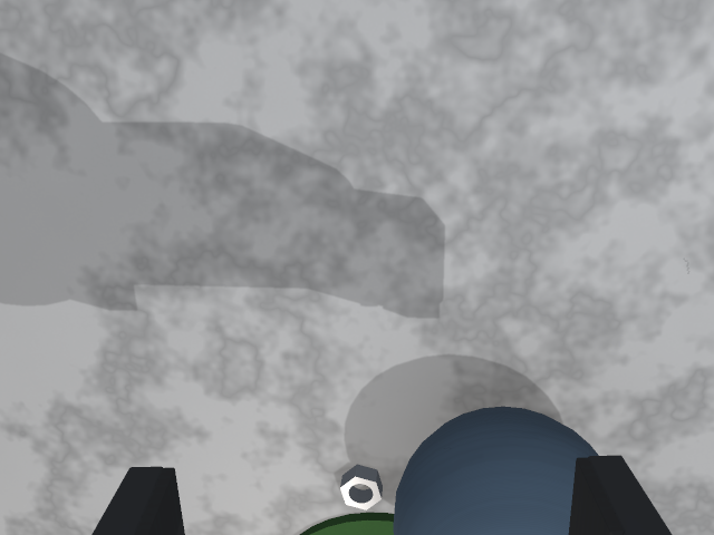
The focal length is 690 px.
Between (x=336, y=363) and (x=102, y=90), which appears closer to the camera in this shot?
(x=102, y=90)

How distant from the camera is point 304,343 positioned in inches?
8.82

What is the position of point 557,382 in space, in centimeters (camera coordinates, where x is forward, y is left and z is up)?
(22.0, -6.4, -3.7)

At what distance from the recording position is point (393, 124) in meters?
0.194

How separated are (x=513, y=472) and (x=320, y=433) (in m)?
0.080

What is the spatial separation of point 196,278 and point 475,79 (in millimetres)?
104

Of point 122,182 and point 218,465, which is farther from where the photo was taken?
point 218,465

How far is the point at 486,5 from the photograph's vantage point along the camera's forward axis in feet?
0.588

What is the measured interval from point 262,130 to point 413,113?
0.043 m

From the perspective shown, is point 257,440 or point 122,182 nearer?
point 122,182

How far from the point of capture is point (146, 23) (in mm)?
190

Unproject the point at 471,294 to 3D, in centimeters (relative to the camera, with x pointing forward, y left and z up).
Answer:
(21.1, -3.5, -0.8)

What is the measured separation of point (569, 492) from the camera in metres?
0.176

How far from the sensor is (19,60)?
197 mm

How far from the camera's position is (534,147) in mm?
192

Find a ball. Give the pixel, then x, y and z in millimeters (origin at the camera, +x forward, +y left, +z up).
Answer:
(491, 476), at (178, -35, -54)

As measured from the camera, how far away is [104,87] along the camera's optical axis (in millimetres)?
198

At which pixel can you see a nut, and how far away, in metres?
[362, 495], 0.242 metres

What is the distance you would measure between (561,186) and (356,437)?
10.8cm
